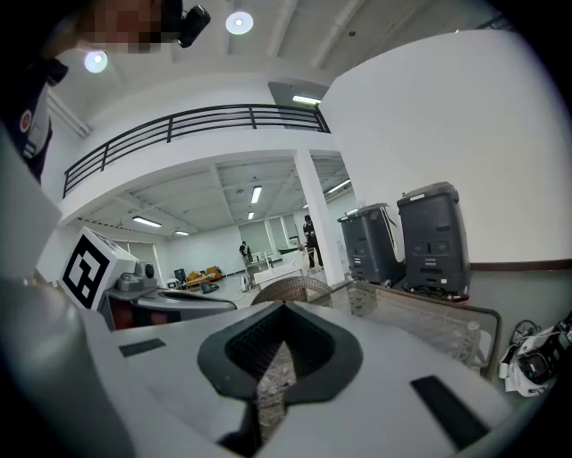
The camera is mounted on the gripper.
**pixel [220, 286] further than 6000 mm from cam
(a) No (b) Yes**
a

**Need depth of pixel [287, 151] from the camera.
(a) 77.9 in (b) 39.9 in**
a

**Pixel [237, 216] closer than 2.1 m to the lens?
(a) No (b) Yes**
a

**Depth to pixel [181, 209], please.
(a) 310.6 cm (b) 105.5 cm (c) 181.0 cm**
a

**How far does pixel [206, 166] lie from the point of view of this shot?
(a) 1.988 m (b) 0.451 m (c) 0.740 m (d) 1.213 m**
a

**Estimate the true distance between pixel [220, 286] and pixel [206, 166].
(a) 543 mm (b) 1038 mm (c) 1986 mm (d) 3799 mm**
d

